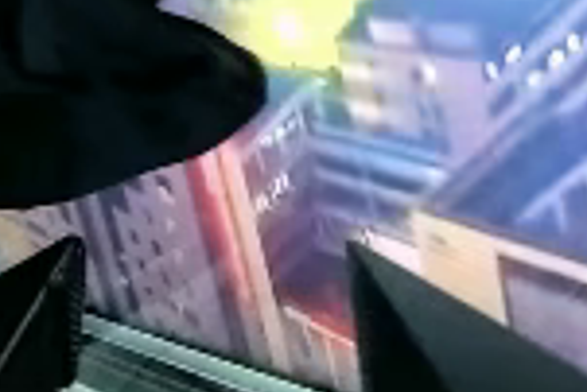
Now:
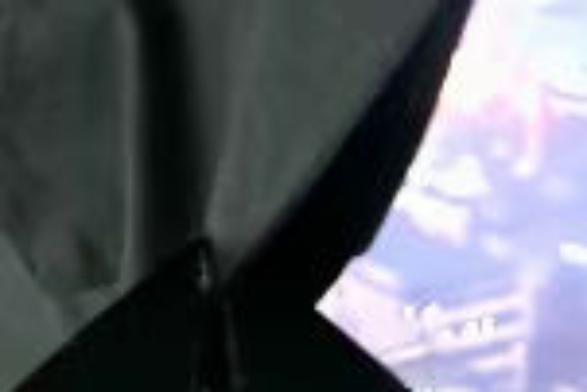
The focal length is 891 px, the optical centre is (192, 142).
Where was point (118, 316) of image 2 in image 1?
on the gripper
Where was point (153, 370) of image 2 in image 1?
on the gripper
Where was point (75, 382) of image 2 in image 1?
on the gripper
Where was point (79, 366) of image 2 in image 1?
on the gripper
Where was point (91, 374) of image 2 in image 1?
on the gripper
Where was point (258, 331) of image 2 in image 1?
on the gripper
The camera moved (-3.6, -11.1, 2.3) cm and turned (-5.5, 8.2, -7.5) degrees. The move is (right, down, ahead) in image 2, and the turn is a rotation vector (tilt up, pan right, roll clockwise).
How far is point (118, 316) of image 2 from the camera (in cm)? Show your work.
Match in image 1: it moves with the camera, so can't triangulate
Depth by eye ≈ 15.0 cm
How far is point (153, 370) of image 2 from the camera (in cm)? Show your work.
Match in image 1: it moves with the camera, so can't triangulate
Depth by eye ≈ 13.1 cm
